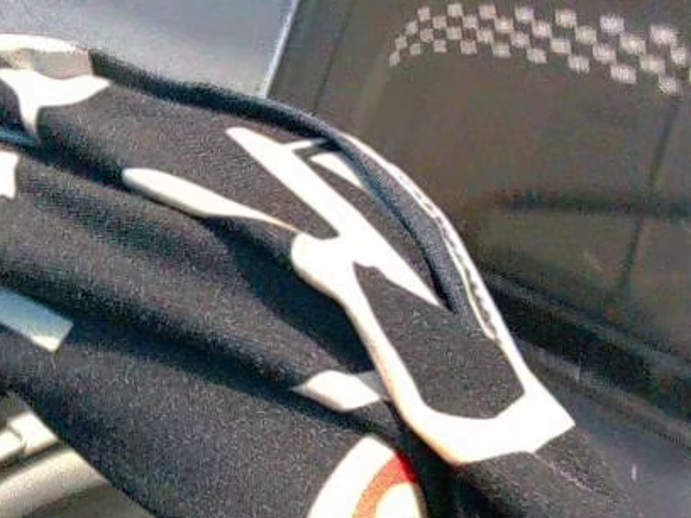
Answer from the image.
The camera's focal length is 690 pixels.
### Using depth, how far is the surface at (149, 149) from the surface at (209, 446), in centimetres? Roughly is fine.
4 centimeters.

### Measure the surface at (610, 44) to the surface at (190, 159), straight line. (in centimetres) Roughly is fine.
29 centimeters.

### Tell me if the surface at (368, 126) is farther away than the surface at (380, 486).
Yes.

